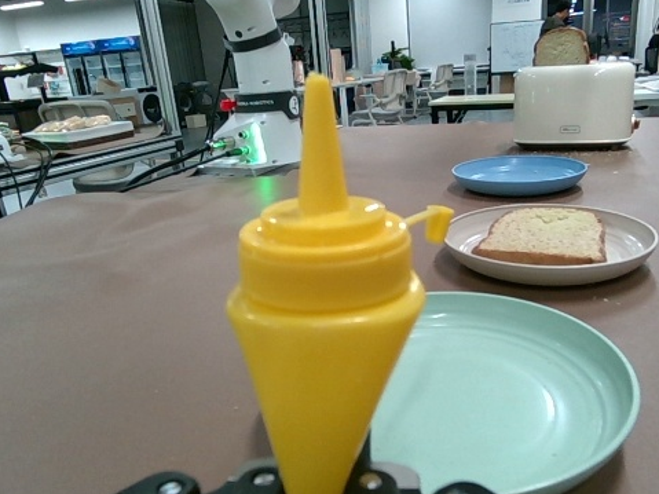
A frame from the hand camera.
**The spot at 44,344 closer than the spot at 138,145? Format: JSON**
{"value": true}

**does the spot at 522,132 exceed 70 in in distance from the camera
Format: JSON**
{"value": false}

**Estimate the camera's range to the spot at 329,363. Report lengths in inches. Round it. Format: JSON**
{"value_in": 4}

**camera to the spot at 533,220 distance pls
Report lengths in inches. Round it. Format: JSON**
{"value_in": 21}

